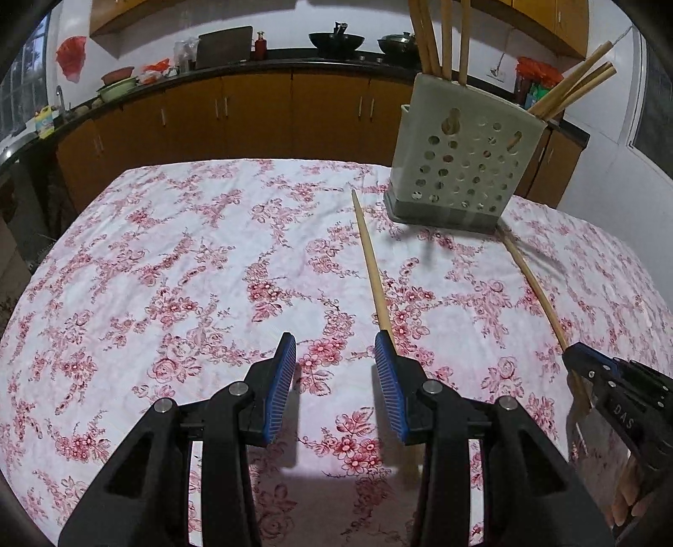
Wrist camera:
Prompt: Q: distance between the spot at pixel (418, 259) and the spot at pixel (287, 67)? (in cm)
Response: 128.6

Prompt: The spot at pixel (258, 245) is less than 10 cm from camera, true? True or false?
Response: False.

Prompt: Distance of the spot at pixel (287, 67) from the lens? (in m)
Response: 0.963

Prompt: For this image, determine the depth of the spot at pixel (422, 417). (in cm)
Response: 6.8

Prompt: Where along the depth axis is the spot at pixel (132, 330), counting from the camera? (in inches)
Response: 5.6

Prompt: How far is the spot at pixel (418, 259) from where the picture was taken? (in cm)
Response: 21.5

